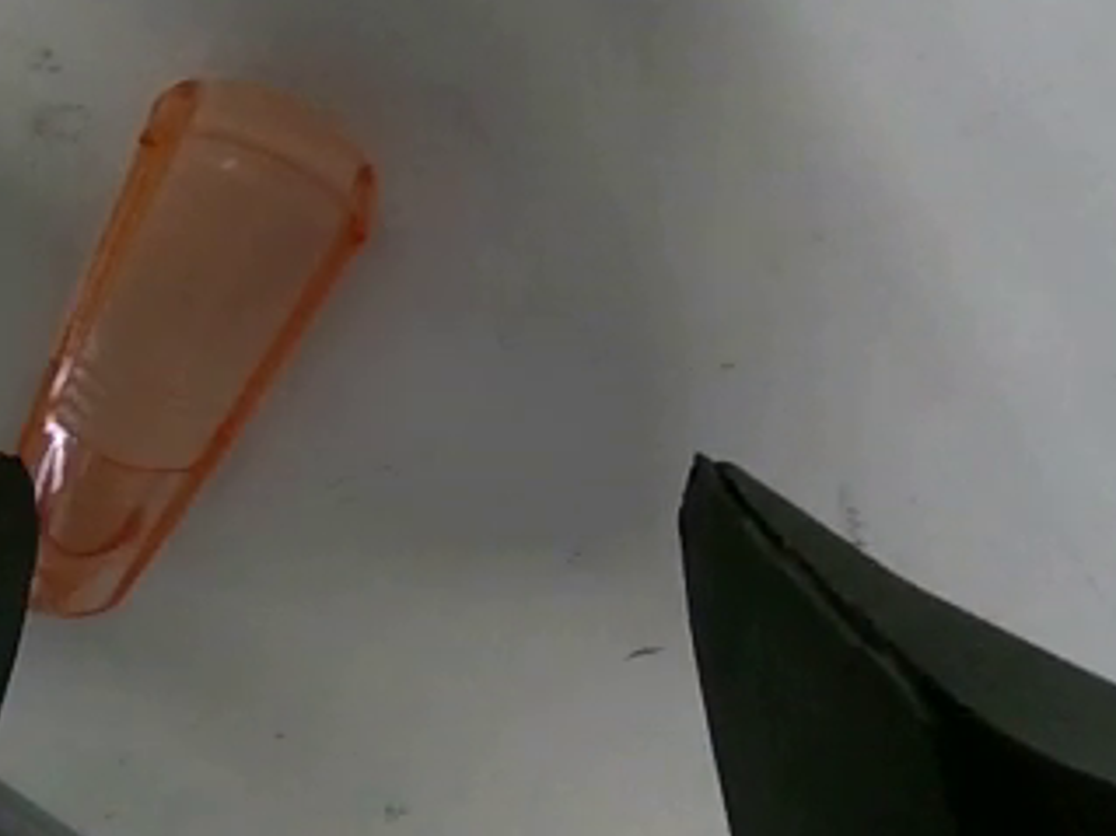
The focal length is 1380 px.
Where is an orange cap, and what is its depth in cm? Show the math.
Location: (190, 341)
Edges: (71, 315), (262, 394)
Span in the image = √((262 − 71)² + (394 − 315)²) = 207 px
True span ≈ 2.4 cm
Depth = focal length × true span / span in the image = 1380 × 2.4 / 207 = 16.0 cm
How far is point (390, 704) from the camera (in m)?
0.22
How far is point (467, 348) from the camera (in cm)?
17.4
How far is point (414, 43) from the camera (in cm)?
15.0
